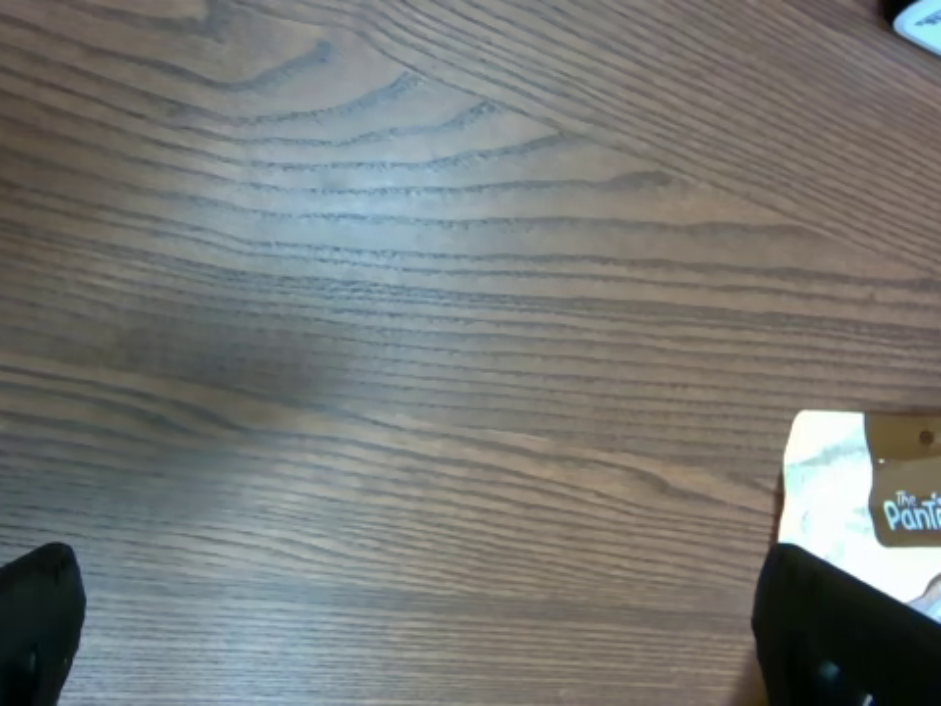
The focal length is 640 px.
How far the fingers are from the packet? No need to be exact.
0.34 meters.
